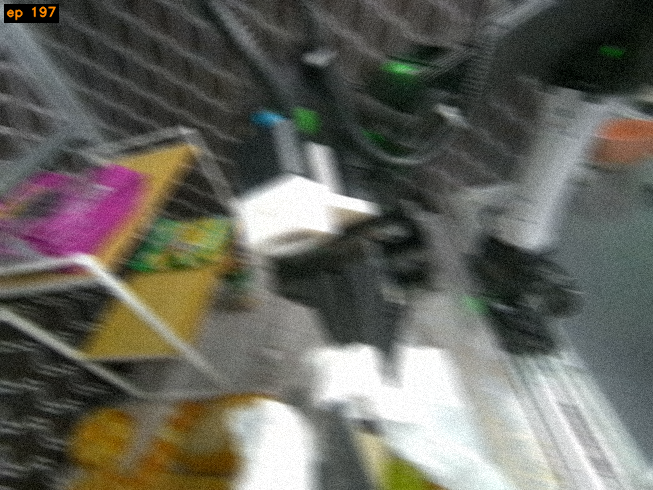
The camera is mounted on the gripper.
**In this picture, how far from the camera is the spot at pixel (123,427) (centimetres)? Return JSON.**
{"answer_cm": 52.0}

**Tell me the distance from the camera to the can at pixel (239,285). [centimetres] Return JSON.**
{"answer_cm": 60.9}

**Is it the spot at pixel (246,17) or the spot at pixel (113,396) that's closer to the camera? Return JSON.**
{"answer": "spot at pixel (246,17)"}

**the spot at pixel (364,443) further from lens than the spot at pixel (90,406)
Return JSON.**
{"answer": false}

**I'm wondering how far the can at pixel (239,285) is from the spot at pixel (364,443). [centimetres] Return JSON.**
{"answer_cm": 49.1}

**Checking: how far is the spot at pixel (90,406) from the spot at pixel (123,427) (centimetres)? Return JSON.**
{"answer_cm": 10.2}

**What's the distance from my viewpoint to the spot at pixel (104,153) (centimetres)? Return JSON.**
{"answer_cm": 63.6}

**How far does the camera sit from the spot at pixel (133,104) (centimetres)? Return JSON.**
{"answer_cm": 60.0}

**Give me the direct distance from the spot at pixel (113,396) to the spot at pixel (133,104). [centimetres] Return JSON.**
{"answer_cm": 57.2}

